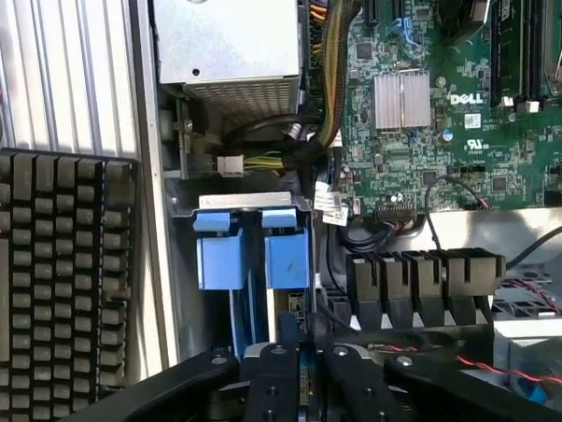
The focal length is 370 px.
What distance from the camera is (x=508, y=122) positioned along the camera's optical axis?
305mm

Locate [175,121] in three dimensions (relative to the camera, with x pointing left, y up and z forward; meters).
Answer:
(0.054, 0.046, 0.188)

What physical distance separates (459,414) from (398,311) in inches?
6.45

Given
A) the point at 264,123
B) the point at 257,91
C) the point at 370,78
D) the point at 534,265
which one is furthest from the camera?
the point at 534,265

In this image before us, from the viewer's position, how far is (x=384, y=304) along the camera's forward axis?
0.25 metres

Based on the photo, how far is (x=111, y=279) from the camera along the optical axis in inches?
12.27

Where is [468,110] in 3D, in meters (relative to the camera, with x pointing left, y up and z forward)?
(-0.155, 0.083, 0.305)

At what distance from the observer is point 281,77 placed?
6.40 inches

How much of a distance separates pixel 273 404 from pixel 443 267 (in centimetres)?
20.2

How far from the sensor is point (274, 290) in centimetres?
18.9

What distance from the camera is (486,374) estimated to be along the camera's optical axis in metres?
0.24

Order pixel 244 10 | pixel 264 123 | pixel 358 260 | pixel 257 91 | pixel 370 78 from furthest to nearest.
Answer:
pixel 370 78, pixel 358 260, pixel 264 123, pixel 257 91, pixel 244 10

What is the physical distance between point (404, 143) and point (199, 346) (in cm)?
22.5

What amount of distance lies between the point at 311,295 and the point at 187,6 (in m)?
0.15

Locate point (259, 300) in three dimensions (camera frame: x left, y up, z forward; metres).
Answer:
(0.014, -0.055, 0.227)

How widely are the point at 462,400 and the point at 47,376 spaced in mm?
367

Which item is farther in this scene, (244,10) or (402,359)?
(244,10)

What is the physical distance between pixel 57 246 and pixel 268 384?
292mm

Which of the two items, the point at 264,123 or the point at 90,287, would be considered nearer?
the point at 264,123

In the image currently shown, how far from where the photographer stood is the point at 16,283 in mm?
315

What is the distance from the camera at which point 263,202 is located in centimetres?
17.7

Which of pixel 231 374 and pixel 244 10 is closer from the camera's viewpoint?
pixel 231 374

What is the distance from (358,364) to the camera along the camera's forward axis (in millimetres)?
99
